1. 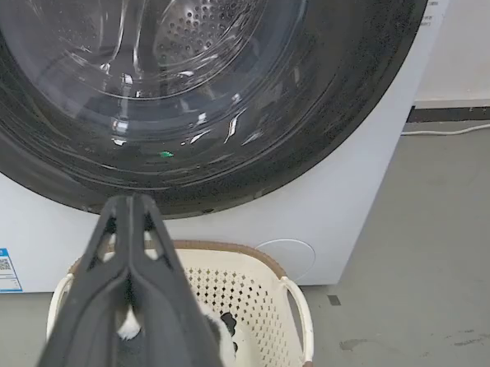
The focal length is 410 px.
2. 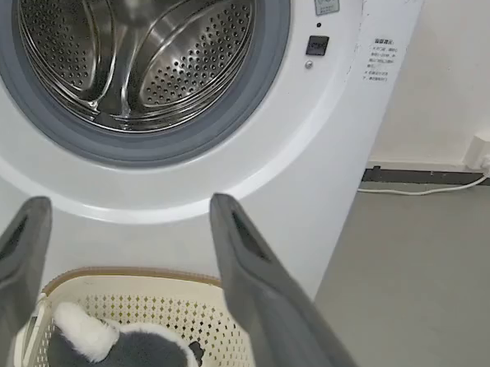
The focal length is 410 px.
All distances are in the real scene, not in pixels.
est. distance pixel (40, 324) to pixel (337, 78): 480 mm
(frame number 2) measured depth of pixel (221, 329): 616 mm
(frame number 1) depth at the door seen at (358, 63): 421 mm
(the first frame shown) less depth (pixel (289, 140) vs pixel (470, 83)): Pixel (289, 140)
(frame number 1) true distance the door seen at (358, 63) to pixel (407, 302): 482 mm
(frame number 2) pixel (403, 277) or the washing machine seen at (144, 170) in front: The washing machine seen at (144, 170)
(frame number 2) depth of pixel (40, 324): 477 mm
